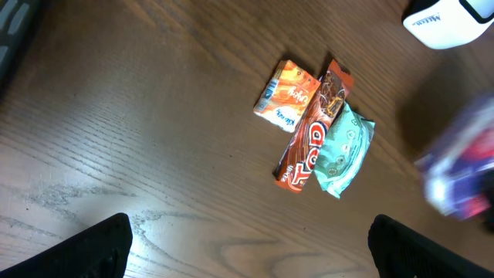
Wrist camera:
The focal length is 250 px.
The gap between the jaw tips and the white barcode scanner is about 0.375 m.
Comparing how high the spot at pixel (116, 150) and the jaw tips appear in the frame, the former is higher.
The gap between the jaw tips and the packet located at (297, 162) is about 0.246 m.
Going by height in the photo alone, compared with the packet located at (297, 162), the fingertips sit lower.
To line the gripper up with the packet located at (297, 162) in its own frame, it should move 0.065 m right and 0.101 m down.
